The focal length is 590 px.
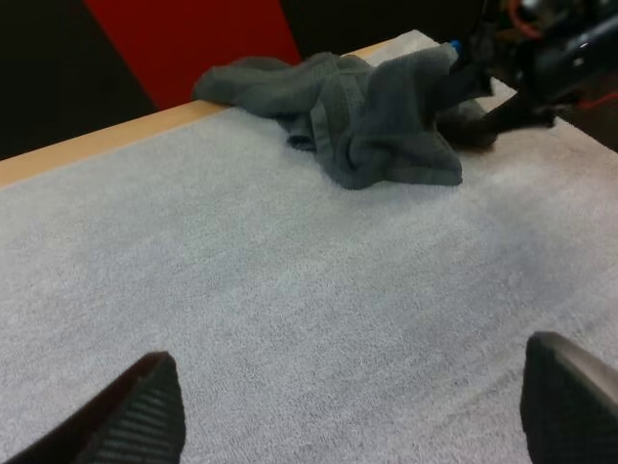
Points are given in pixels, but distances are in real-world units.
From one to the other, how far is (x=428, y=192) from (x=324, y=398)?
0.209 m

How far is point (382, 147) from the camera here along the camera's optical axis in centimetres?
50.4

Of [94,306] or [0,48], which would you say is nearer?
[94,306]

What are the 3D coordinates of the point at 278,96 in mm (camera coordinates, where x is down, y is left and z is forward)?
(-122, 27, 540)

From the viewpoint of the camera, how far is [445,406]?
38.1cm

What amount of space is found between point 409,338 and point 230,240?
0.506 ft

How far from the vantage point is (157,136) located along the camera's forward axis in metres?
0.530

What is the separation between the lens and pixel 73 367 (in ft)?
1.262

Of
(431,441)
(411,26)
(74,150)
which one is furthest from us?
(411,26)

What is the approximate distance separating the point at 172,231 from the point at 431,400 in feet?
0.749

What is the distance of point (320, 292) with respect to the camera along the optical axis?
0.433m

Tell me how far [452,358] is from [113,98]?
0.382 meters

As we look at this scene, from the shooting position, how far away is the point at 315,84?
0.531 metres

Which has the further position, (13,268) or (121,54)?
(121,54)

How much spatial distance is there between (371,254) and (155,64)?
1.009ft

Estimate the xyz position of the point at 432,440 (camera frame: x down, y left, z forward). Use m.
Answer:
(0.129, -0.077, 0.367)

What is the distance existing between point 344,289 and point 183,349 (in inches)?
4.78

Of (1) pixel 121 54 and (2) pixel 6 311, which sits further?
(1) pixel 121 54

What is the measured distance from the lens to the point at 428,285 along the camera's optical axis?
44.3 cm

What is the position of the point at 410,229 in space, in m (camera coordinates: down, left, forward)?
(-0.002, -0.082, 0.479)

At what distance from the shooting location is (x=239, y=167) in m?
0.511

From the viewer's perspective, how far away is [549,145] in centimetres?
55.7

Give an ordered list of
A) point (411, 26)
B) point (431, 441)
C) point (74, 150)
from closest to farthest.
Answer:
point (431, 441) → point (74, 150) → point (411, 26)
